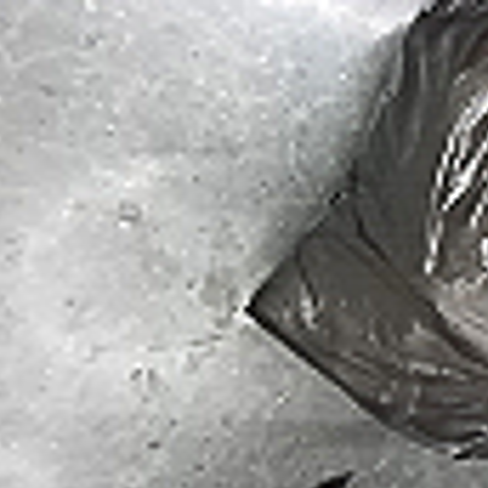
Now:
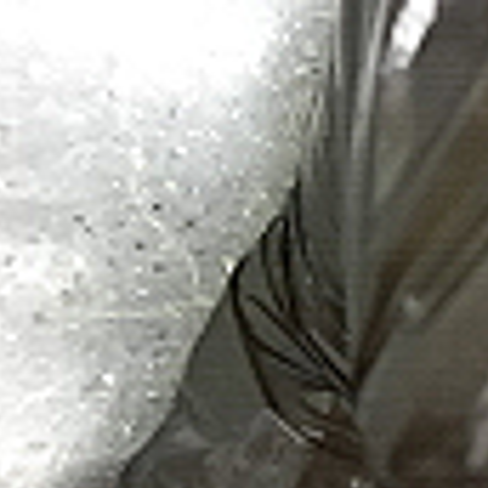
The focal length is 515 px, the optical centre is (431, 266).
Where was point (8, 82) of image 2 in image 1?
[241, 126]
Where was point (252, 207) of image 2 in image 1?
[319, 172]
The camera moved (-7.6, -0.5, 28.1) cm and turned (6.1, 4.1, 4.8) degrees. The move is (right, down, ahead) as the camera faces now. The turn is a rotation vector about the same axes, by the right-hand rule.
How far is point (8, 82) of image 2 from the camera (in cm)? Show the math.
Same point in image 1: (241, 126)
Lens distortion: small
Without the rotation = (241, 126) rotated by (-6.1, -4.1, -4.8) degrees = (194, 198)
Parallax in x = 194 − 8 = 186 px
Pixels from centre = 194 − 431 = -237 px
Depth = (focal length × move right − pixels from centre × move ahead) ÷ parallax = (515 × (-7.6) − (-237) × 28.1) ÷ 186 = (-3914 − (-6659.7)) ÷ 186 = 2745.7 ÷ 186 = 14.8 cm
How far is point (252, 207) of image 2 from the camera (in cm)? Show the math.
Same point in image 1: (319, 172)
Lens distortion: small
Without the rotation = (319, 172) rotated by (-6.1, -4.1, -4.8) degrees = (276, 238)
Parallax in y = 238 − 207 = 31 px
Pixels from centre = 238 − 266 = -28 px
Depth = (focal length × move down − pixels from centre × move ahead) ÷ parallax = (515 × (-0.5) − (-28) × 28.1) ÷ 31 = (-257.5 − (-786.8)) ÷ 31 = 529.3 ÷ 31 = 17.1 cm
